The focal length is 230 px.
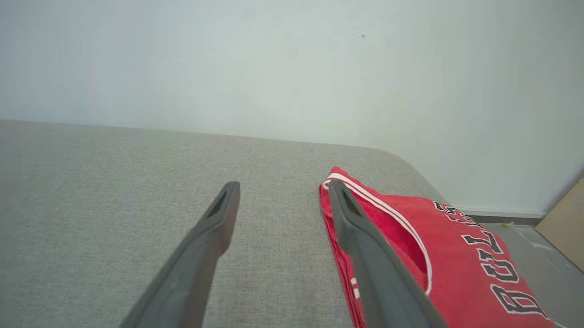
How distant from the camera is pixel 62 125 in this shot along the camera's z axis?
37.0 centimetres

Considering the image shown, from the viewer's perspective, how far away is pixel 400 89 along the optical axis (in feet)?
1.745

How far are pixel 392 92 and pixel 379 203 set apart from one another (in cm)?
40.3

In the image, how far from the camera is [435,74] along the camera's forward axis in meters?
0.513

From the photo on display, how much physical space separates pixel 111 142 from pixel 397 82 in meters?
0.588

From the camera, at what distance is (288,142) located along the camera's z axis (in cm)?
42.4

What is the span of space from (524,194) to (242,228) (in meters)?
0.982

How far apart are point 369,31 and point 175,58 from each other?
0.423m

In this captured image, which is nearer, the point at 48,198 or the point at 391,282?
the point at 391,282

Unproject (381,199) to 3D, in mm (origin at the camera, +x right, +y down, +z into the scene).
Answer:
(101, 22, 250)

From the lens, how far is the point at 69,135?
1.096ft

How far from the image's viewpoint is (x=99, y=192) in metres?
0.236

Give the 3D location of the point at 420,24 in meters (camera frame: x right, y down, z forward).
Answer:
(0.274, -0.333, 0.460)

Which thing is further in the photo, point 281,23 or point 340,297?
point 281,23

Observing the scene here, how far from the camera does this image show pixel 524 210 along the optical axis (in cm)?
76.3

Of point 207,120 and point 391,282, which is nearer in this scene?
point 391,282

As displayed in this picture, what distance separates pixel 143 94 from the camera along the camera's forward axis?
0.515 metres

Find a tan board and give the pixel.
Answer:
[567, 219]
